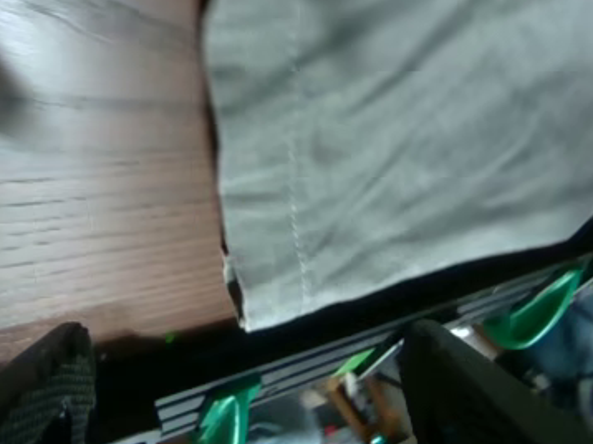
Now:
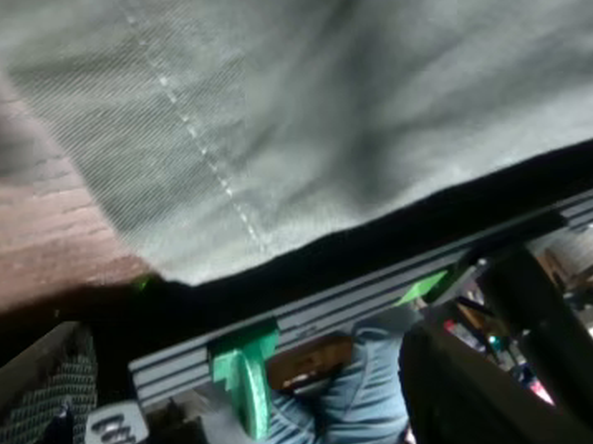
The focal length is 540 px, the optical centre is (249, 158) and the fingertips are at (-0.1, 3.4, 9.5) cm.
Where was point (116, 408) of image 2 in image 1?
[142, 436]
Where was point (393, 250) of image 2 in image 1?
[348, 327]
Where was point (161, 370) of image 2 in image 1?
[177, 409]
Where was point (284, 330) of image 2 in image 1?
[262, 385]
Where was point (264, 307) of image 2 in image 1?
[252, 364]
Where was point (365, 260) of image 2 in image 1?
[325, 334]
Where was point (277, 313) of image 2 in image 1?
[260, 370]
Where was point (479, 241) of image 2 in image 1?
[403, 324]
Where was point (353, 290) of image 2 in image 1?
[313, 356]
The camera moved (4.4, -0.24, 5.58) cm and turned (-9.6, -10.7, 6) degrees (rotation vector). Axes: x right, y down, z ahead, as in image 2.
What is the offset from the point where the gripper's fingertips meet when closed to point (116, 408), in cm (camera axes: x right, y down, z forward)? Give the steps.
Match in image 1: (142, 436)
Lens distortion: small
With the camera's turn undone = (142, 436) rotated by (9.6, 10.7, -6) degrees = (271, 330)
Parallax in x = 271 − 116 = 155 px
Pixels from centre = 271 − 249 = 22 px
Depth = (focal length × move right − pixels from centre × move ahead) ÷ parallax = (540 × 4.4 − 22 × 5.58) ÷ 155 = (2376 − 122.76) ÷ 155 = 2253.24 ÷ 155 = 14.5 cm
Right of the camera = (x − centre x) × depth ÷ focal length = (116 − 249) × 14.5 ÷ 540 = -3.6 cm
Down from the camera = (y − centre y) × depth ÷ focal length = (408 − 158) × 14.5 ÷ 540 = 6.7 cm
From the fingertips = (right, down, depth) − fingertips = (-3.6, 6.7, 14.5) − (-0.1, 3.4, 9.5) = (-3.5, 3.3, 5.0) cm
Is that point where the fingertips would close? no
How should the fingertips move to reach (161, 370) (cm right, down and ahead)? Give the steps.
Match in image 1: (177, 409)
Lens distortion: small
With the camera's turn undone = (177, 409) rotated by (9.6, 10.7, -6) degrees = (300, 306)
Parallax in x = 300 − 161 = 139 px
Pixels from centre = 300 − 249 = 51 px
Depth = (focal length × move right − pixels from centre × move ahead) ÷ parallax = (540 × 4.4 − 51 × 5.58) ÷ 139 = (2376 − 284.58) ÷ 139 = 2091.42 ÷ 139 = 15.0 cm
Right of the camera = (x − centre x) × depth ÷ focal length = (161 − 249) × 15.0 ÷ 540 = -2.4 cm
Down from the camera = (y − centre y) × depth ÷ focal length = (370 − 158) × 15.0 ÷ 540 = 5.9 cm
From the fingertips = (right, down, depth) − fingertips = (-2.4, 5.9, 15.0) − (-0.1, 3.4, 9.5) = (-2.3, 2.5, 5.5) cm
Is that point where the fingertips would close? no
